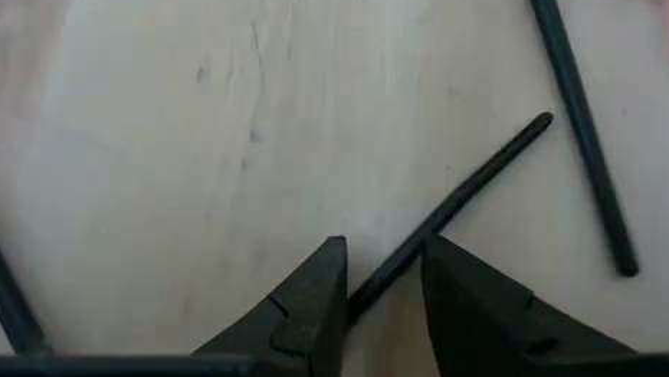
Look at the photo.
viewer distance to the spot at (x=626, y=65) = 120 millimeters.
estimated depth of the spot at (x=663, y=183) = 114 millimeters.
camera-to-spot at (x=238, y=131) distance = 107 millimeters.
extra depth of the spot at (x=238, y=161) over the spot at (x=453, y=308) = 21 millimeters.
the spot at (x=275, y=75) depth = 111 millimeters.
distance from the spot at (x=626, y=65) to the spot at (x=275, y=75) = 92 millimeters.
the spot at (x=475, y=278) z-depth = 82 millimeters.
